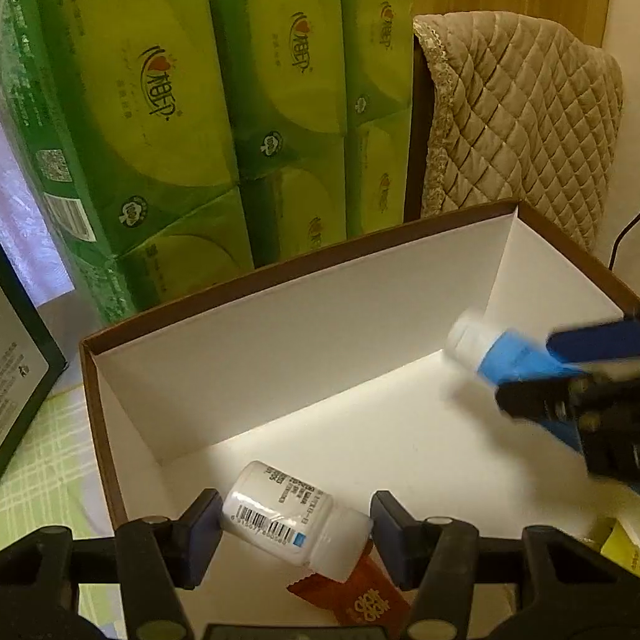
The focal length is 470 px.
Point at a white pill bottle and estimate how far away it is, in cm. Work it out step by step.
Pixel: (290, 522)
Edge pixels: (230, 490), (360, 553)
Span in pixels = sqrt((360 - 230)^2 + (553 - 490)^2) = 144 px
True span ≈ 4.6 cm
Distance from the camera = focal length * true span / span in pixels = 470 * 4.6 / 144 = 15.0 cm
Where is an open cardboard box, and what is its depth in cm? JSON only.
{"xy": [248, 285], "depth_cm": 19.8}
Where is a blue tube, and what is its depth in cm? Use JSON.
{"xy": [515, 358], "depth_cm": 18.6}
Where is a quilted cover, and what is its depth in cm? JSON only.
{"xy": [515, 125], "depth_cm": 38.8}
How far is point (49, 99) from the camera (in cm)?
13.0
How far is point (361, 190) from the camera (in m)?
0.298
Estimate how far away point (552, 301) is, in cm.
23.9
